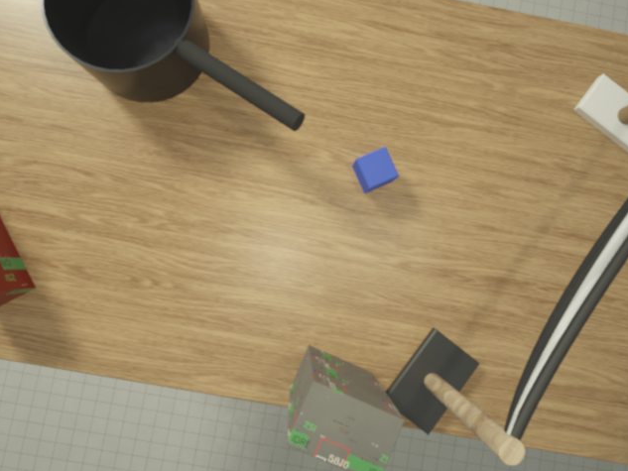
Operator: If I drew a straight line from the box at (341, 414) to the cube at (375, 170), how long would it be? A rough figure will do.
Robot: 29 cm
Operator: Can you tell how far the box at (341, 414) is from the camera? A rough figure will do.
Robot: 38 cm
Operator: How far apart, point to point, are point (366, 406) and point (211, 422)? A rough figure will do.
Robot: 109 cm
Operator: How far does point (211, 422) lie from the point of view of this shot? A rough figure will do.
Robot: 131 cm
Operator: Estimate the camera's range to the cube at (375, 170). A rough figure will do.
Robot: 52 cm
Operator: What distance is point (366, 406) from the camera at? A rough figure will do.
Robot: 38 cm
